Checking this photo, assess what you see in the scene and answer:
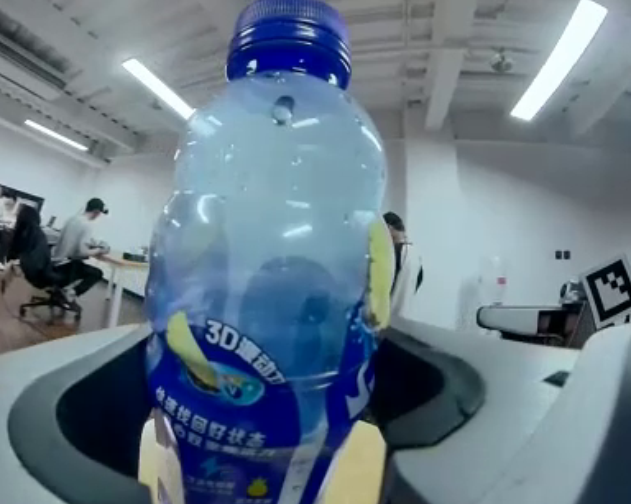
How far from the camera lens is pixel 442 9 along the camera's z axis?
3.590 feet

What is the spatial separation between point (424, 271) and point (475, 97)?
6.088 feet

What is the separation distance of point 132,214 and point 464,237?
14.964 feet

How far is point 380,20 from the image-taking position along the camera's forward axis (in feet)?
4.539

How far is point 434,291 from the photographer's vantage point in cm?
238.8

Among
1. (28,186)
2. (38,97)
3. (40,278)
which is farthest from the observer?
(28,186)

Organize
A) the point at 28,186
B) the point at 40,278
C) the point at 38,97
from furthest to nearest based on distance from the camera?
the point at 28,186 → the point at 38,97 → the point at 40,278

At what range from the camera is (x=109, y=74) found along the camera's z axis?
59.94 inches

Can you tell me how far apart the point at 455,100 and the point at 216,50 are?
2521mm

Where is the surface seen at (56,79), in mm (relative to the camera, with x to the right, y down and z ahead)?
(-2908, -1851, 1399)

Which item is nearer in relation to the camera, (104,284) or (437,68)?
(437,68)

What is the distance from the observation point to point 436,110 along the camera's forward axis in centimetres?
208.4

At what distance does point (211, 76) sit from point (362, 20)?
1.633 metres

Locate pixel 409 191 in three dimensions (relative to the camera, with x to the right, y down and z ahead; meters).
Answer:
(0.954, -0.571, 2.434)

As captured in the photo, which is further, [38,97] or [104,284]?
[104,284]

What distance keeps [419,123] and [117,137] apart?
4.504 m

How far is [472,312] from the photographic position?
2.375m

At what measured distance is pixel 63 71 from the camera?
1510 mm

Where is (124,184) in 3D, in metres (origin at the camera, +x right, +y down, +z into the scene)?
(-3.329, -1.062, 3.415)

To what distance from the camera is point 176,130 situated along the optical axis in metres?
2.727

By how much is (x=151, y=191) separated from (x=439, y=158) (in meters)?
3.970

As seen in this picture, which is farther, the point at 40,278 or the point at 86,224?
the point at 86,224

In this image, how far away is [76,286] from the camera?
1.788 meters
